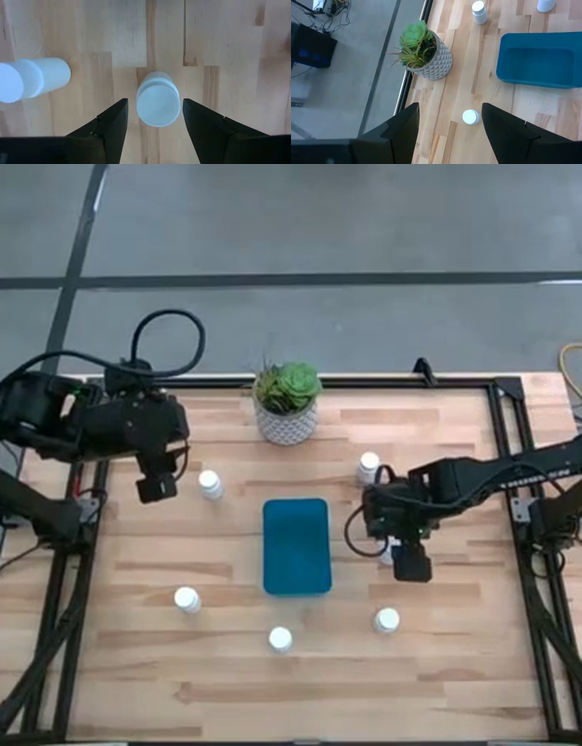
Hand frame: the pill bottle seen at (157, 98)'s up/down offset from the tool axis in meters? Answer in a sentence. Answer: For the arm to point straight at the pill bottle seen at (157, 98), its up/down shift in the gripper's own frame is 0.003 m up.
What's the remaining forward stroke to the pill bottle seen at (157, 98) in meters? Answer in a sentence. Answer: The approach depth from the fingertips to the pill bottle seen at (157, 98) is about 0.007 m.
